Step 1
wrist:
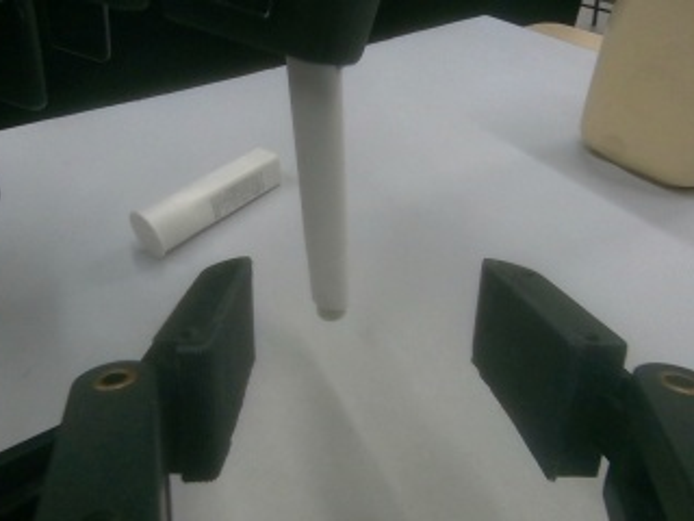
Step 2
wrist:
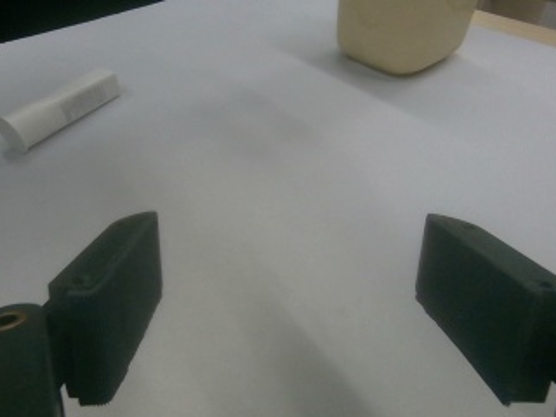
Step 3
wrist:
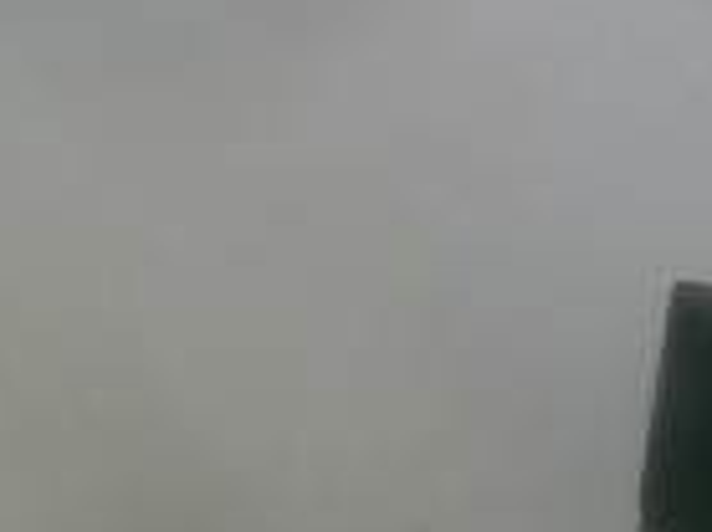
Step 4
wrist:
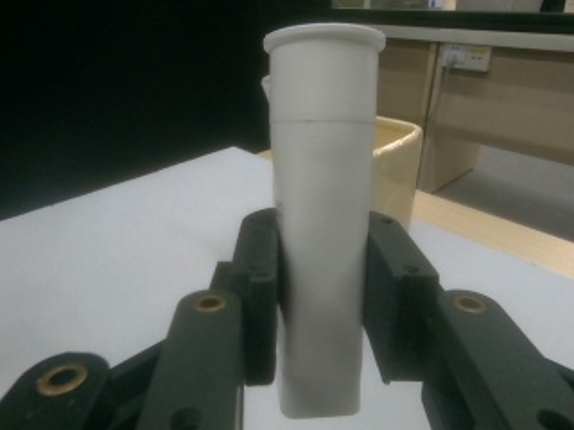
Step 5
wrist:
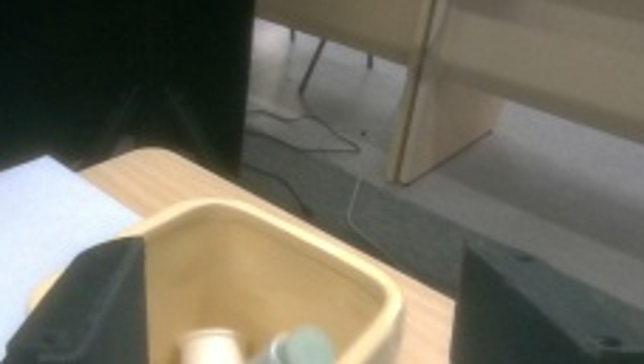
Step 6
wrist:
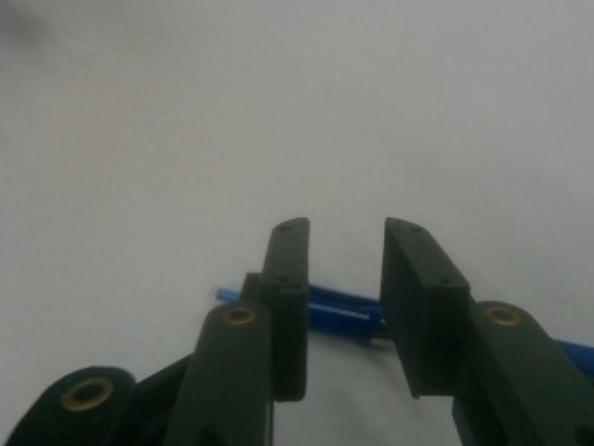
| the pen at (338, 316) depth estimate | 130 millimetres |
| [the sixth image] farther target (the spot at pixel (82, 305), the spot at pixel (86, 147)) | the spot at pixel (86, 147) |
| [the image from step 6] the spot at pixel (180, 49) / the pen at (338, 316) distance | 168 millimetres |
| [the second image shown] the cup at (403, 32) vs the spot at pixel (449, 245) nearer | the spot at pixel (449, 245) |
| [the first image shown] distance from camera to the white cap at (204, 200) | 249 millimetres |
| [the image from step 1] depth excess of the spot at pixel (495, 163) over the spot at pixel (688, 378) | 225 millimetres |
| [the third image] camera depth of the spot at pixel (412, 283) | 194 millimetres |
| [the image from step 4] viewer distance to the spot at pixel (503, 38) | 1320 millimetres |
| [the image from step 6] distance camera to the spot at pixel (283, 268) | 84 millimetres |
